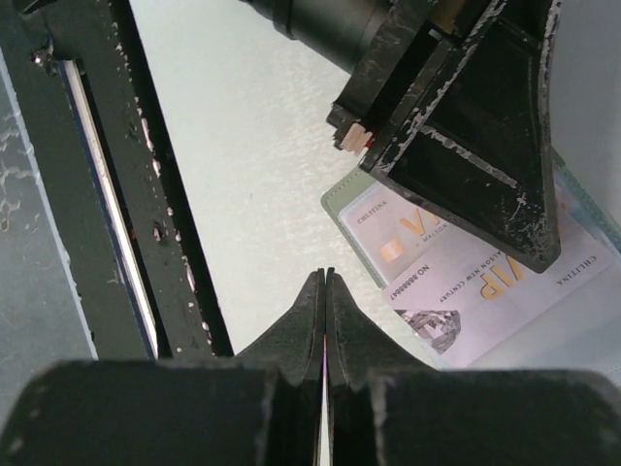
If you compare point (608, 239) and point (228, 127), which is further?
point (228, 127)

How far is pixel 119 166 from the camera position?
297 mm

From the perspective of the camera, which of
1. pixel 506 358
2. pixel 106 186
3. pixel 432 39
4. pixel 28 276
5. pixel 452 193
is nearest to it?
pixel 432 39

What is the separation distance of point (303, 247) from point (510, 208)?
12.2 cm

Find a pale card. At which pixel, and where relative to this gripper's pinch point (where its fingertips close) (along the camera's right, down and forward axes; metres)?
[468,291], offset (0.068, 0.010, 0.043)

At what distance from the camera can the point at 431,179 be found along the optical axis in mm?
151

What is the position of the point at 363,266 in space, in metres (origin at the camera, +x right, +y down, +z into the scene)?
(0.029, 0.018, 0.228)

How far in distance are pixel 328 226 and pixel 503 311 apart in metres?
0.099

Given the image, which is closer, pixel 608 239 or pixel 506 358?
pixel 608 239

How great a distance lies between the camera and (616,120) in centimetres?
16.5

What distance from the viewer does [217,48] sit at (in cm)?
24.7

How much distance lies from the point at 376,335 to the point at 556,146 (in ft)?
0.460

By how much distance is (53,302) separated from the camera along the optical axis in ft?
1.165

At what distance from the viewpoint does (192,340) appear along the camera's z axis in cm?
29.4

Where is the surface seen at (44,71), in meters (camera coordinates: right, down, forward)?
(-0.193, -0.117, 0.310)

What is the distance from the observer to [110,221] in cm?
31.0

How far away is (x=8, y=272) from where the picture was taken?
0.379 m

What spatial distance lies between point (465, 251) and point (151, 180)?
207mm
